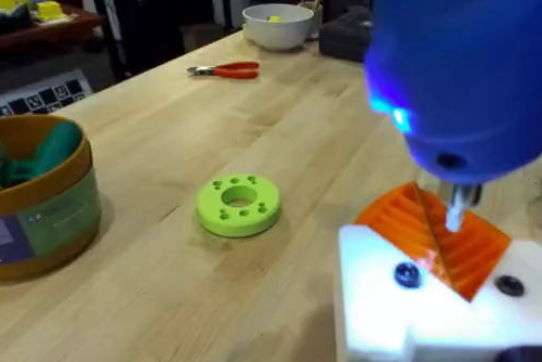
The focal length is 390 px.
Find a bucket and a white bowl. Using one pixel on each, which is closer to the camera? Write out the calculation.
Bucket: at (31, 197), depth ≈ 30.7 cm
White bowl: at (277, 24), depth ≈ 79.4 cm
Depths: 30.7 < 79.4
Answer: bucket
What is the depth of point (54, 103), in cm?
146.6
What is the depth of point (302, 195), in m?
0.461
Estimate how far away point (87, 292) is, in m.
0.341
